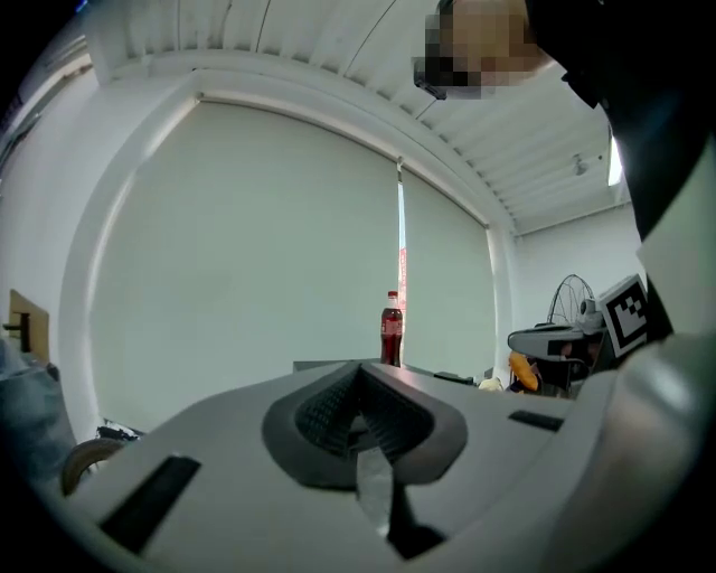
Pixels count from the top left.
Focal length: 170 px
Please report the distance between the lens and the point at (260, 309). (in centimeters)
Approximately 65.5 centimeters
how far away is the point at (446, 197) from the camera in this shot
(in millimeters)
Approximately 1552 millimeters
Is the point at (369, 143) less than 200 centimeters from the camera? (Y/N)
Y
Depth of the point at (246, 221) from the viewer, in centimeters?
Approximately 66.5 centimeters
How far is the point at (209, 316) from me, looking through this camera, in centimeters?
Approximately 55.1 centimeters
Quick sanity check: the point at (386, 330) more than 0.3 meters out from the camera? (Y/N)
Y
